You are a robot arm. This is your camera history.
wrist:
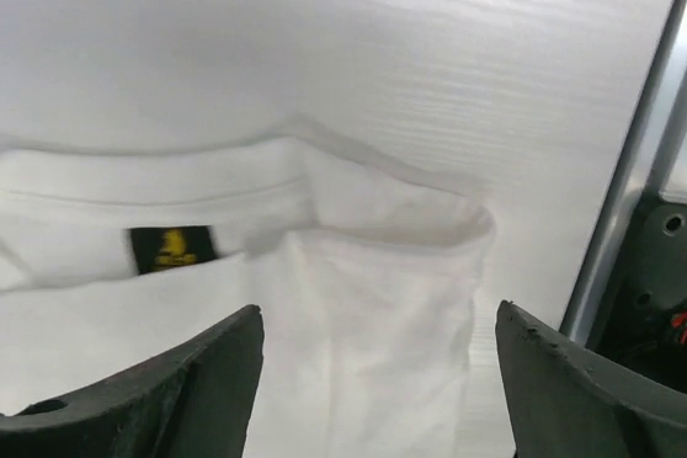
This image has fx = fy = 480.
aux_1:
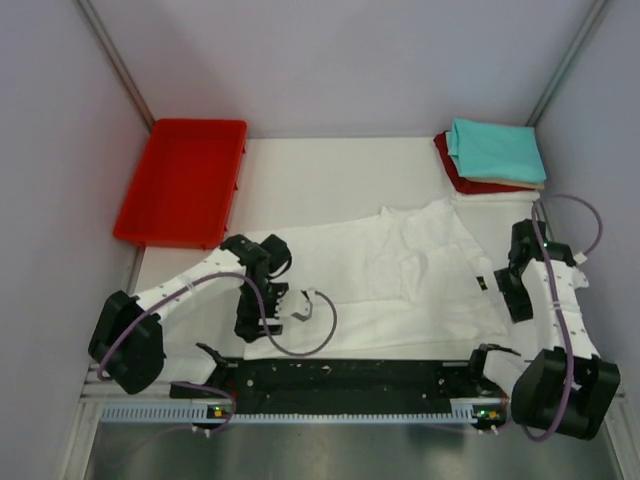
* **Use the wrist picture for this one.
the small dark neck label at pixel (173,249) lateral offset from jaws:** 10 cm to the left
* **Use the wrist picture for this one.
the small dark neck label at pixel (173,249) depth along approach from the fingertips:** 6 cm
